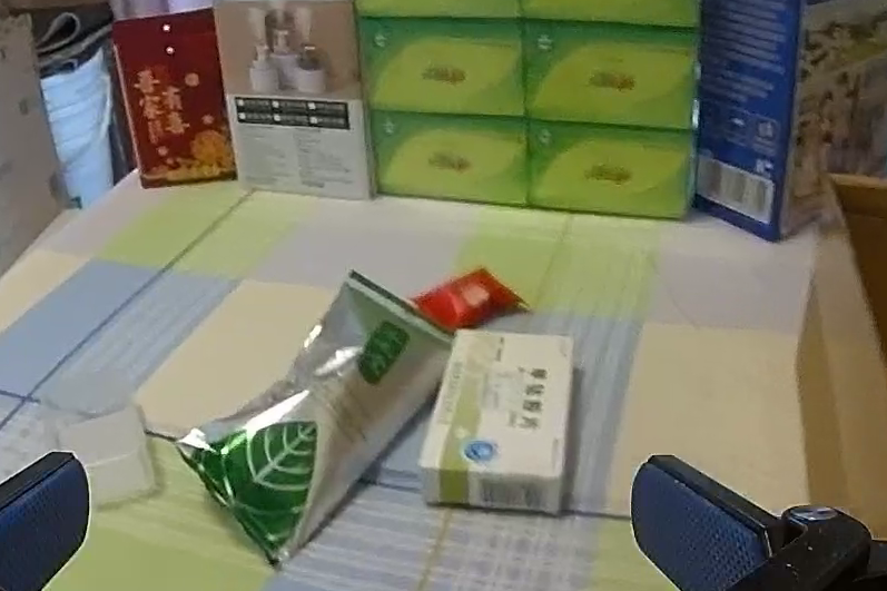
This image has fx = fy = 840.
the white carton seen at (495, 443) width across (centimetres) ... 7.1
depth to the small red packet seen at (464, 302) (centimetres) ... 54.4
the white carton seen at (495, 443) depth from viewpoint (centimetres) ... 41.2
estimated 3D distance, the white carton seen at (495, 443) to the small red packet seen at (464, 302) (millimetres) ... 147
